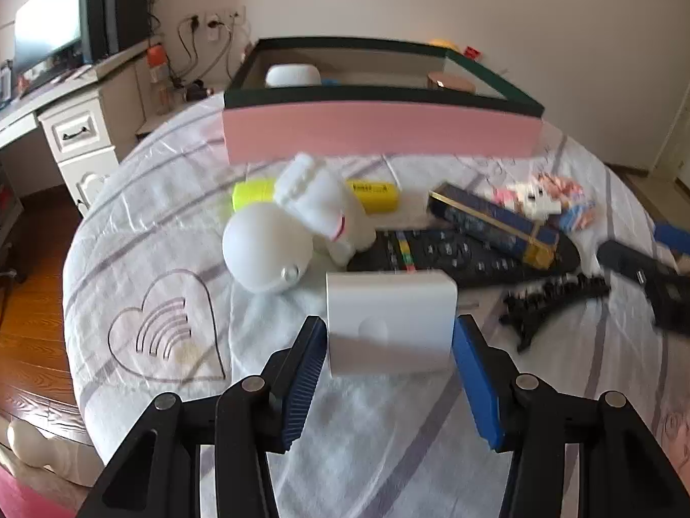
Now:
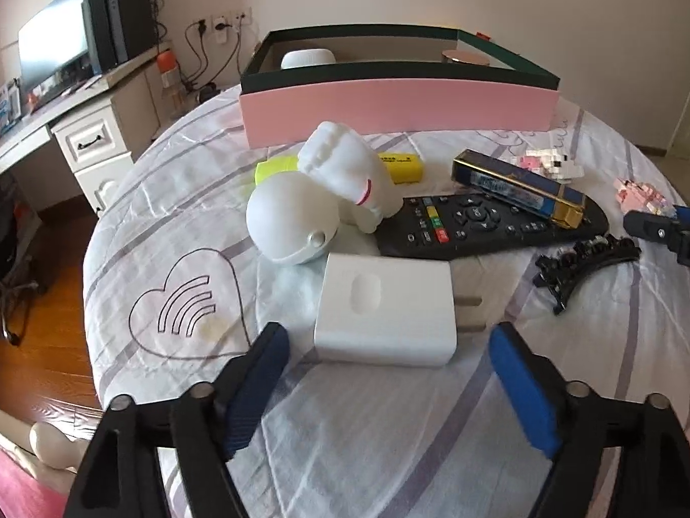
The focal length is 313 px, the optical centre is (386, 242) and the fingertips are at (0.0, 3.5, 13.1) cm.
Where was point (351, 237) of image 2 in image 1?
[324, 269]
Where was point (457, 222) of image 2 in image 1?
[428, 258]
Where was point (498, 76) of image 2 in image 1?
[482, 103]
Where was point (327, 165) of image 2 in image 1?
[302, 200]
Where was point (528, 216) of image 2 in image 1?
[500, 254]
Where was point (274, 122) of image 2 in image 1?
[255, 139]
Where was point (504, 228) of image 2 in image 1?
[474, 266]
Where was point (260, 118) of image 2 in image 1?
[241, 135]
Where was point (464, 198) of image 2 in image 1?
[437, 233]
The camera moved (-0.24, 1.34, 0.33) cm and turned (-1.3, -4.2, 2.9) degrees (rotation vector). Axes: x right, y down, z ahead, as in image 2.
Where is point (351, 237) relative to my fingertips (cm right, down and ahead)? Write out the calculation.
Match in image 1: (324, 269)
Lens distortion: small
Corrected for the turn = (324, 269) rotated by (1.3, 4.2, -2.9) degrees = (349, 264)
Disparity in y = 264 − 237 = 27 px
Pixels from centre = 264 − 242 = 22 px
Depth = (focal length × move down − pixels from centre × move ahead) ÷ disparity = (313 × 1.34 − 22 × 0.33) ÷ 27 = (419.42 − 7.26) ÷ 27 = 412.16 ÷ 27 = 15.3 cm
Right of the camera = (x − centre x) × depth ÷ focal length = (351 − 386) × 15.3 ÷ 313 = -1.7 cm
Down from the camera = (y − centre y) × depth ÷ focal length = (237 − 242) × 15.3 ÷ 313 = -0.2 cm
From the fingertips = (right, down, depth) − fingertips = (-1.7, -0.2, 15.3) − (0.0, 3.5, 13.1) = (-1.7, -3.7, 2.2) cm
Would closing now pinch that exact spot? no
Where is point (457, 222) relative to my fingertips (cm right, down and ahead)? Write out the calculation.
Match in image 1: (428, 258)
Lens distortion: small
Corrected for the turn = (428, 258) rotated by (1.3, 4.2, -2.9) degrees = (452, 248)
Disparity in y = 248 − 222 = 26 px
Pixels from centre = 248 − 242 = 6 px
Depth = (focal length × move down − pixels from centre × move ahead) ÷ disparity = (313 × 1.34 − 6 × 0.33) ÷ 26 = (419.42 − 1.98) ÷ 26 = 417.44 ÷ 26 = 16.1 cm
Right of the camera = (x − centre x) × depth ÷ focal length = (457 − 386) × 16.1 ÷ 313 = 3.7 cm
Down from the camera = (y − centre y) × depth ÷ focal length = (222 − 242) × 16.1 ÷ 313 = -1.0 cm
From the fingertips = (right, down, depth) − fingertips = (3.7, -1.0, 16.1) − (0.0, 3.5, 13.1) = (3.7, -4.5, 3.0) cm
Would closing now pinch that exact spot? no
